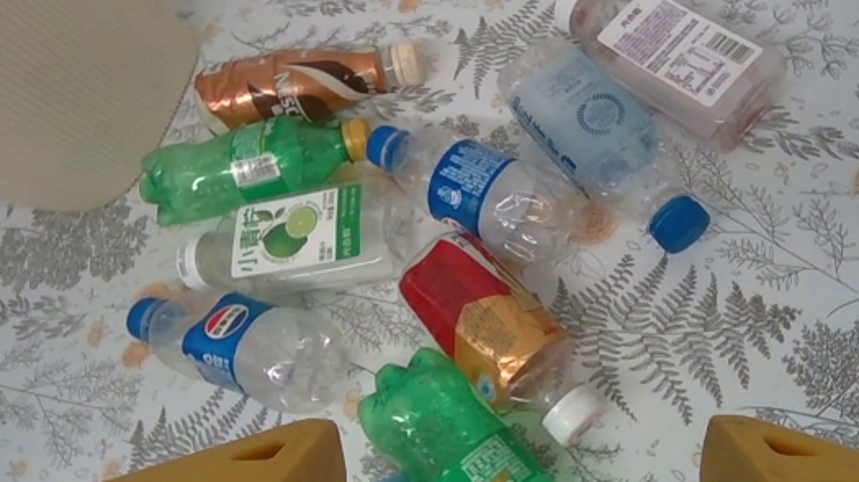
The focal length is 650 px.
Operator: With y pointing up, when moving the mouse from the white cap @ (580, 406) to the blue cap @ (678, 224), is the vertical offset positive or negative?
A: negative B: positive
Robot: B
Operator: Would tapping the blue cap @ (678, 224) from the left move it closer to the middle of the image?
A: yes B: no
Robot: B
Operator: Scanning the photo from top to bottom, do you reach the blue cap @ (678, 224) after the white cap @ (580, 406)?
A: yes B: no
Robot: B
